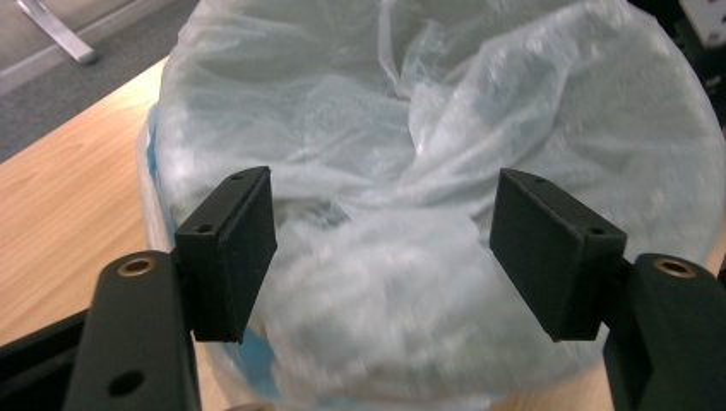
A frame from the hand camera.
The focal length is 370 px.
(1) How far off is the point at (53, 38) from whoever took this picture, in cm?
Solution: 133.9 centimeters
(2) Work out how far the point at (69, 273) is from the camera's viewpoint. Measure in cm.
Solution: 31.8 centimeters
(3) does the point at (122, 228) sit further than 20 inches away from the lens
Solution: No
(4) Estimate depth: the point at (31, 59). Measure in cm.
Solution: 131.6 centimeters
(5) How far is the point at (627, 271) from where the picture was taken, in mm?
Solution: 75 millimeters
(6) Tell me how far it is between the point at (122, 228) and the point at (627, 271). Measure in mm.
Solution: 379 millimeters
